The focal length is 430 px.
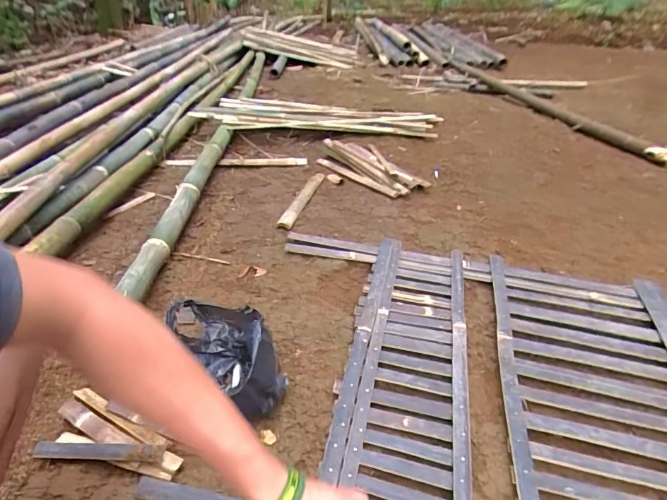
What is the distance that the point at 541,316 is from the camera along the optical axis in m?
0.975

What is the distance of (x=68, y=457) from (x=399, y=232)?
941mm

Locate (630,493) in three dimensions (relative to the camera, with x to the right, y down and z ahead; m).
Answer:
(0.425, 0.352, 0.656)

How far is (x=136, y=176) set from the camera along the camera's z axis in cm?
145.8

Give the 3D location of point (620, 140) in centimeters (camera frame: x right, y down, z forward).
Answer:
(123.5, -47.2, 201.8)

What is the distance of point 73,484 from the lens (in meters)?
0.589

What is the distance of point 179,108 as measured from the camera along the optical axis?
2038 millimetres

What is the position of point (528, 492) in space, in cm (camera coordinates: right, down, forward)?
(27.3, 34.5, 63.2)

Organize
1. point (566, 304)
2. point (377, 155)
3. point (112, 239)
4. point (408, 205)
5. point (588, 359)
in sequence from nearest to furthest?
point (588, 359) → point (566, 304) → point (112, 239) → point (408, 205) → point (377, 155)

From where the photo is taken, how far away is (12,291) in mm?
270

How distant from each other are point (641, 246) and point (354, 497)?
4.192 feet

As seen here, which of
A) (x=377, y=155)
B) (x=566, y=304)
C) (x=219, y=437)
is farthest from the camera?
(x=377, y=155)

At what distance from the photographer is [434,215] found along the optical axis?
1.369 meters

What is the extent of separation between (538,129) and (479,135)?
0.364 metres

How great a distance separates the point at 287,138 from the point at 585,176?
45.73 inches

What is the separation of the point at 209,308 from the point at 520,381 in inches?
22.88

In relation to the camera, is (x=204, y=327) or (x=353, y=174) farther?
(x=353, y=174)

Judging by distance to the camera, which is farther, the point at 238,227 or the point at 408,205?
the point at 408,205

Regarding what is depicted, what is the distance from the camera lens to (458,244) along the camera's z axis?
1199mm

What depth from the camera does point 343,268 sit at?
1.095 meters

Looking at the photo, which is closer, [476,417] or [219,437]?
[219,437]

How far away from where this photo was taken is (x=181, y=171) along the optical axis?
5.014 ft

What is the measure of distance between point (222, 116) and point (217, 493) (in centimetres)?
168.2
